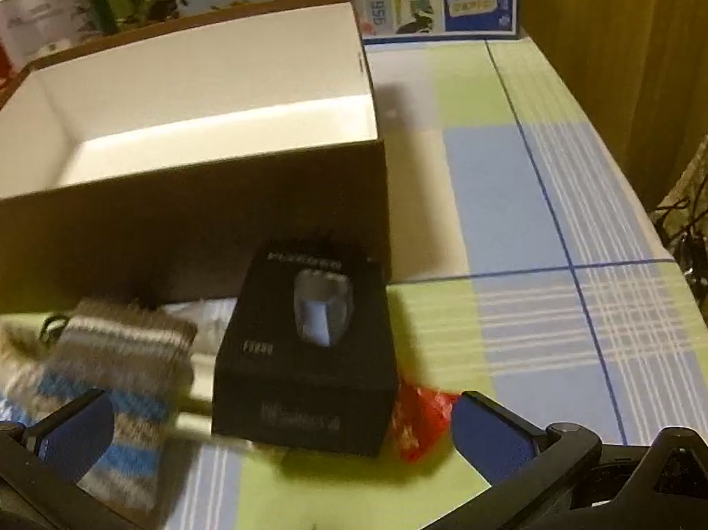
On a crowded shelf, which would be easier to squeeze into a gap, the black shaver box at [304, 374] or the brown cardboard box at [161, 185]?
1: the black shaver box
2: the brown cardboard box
Answer: 1
Which side edge, right or left, would the brown cardboard box at [161, 185] leave the frame through if it took the shortest horizontal path out?
1: right
2: left
Answer: 2
If the brown cardboard box at [161, 185] were nudged toward the picture's centre line, which way would it travel, left or right?
1: left
2: right
Answer: 2
If only a small saucer is free to put one down on, which would fit on it less easily, the brown cardboard box at [161, 185] or the black shaver box at [304, 374]?
1: the brown cardboard box
2: the black shaver box
Answer: 1
